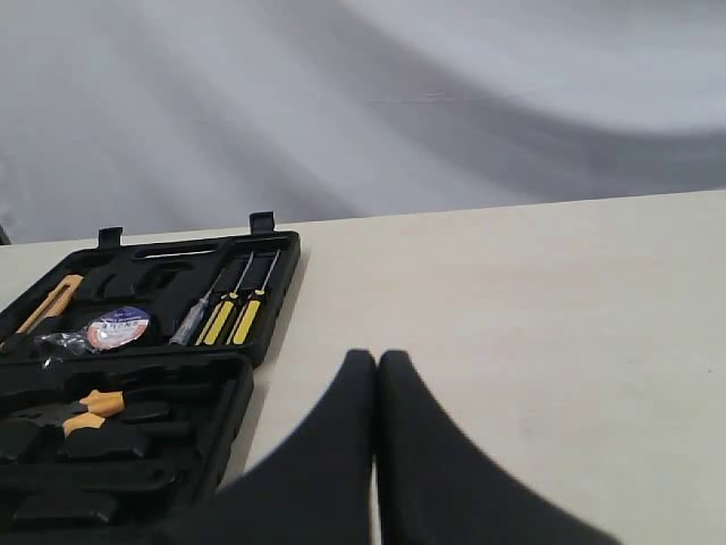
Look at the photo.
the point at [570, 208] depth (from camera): 25 inches.
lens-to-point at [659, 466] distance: 13 inches.
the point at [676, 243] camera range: 21 inches.
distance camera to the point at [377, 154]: 33 inches.
